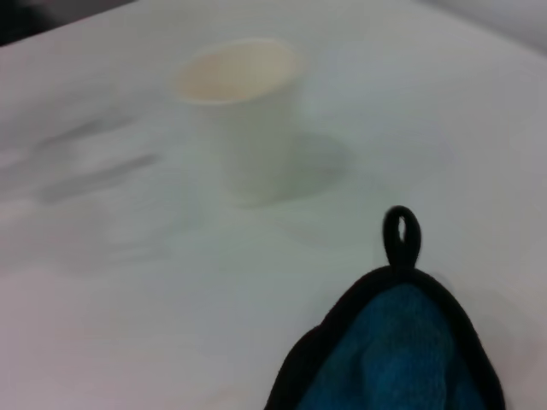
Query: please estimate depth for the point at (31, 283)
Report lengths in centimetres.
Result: 30.1
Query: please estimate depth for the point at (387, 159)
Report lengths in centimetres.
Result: 33.3
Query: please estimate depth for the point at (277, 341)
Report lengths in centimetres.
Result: 25.3
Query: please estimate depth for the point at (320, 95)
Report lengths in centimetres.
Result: 39.1
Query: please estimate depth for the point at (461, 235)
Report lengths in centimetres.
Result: 28.6
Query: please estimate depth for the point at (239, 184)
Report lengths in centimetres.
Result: 31.2
